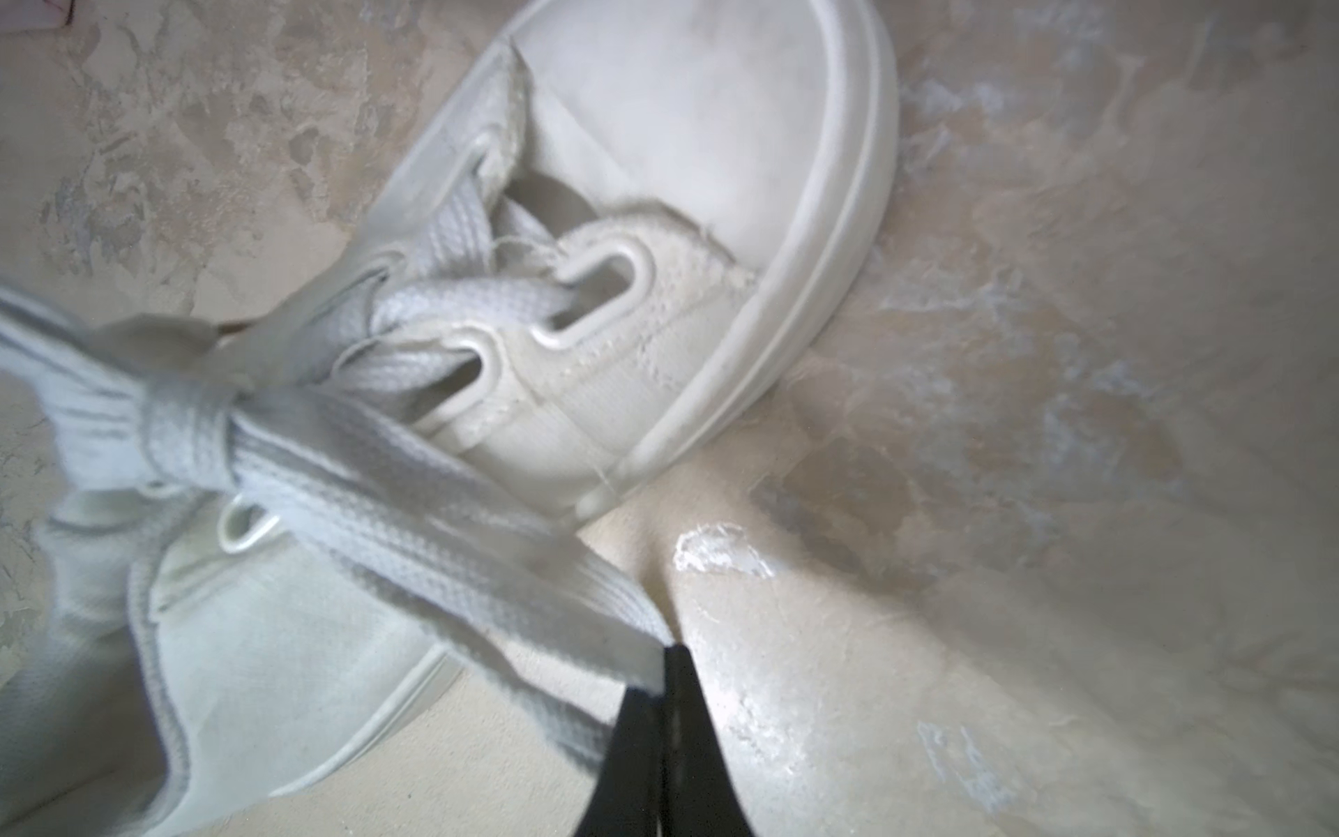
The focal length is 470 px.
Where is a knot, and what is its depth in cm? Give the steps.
Pixel: (188, 408)
Endpoints: (186, 484), (189, 379)
Size in the image = √((189 − 186)² + (484 − 379)²) = 105 px
Real size ≈ 1.4 cm
Distance from the camera = focal length × real size / size in the image = 470 × 1.4 / 105 = 6.3 cm
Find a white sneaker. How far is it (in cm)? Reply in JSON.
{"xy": [295, 559], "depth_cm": 8.0}
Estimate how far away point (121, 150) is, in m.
0.205
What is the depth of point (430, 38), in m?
0.153
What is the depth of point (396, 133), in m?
0.159
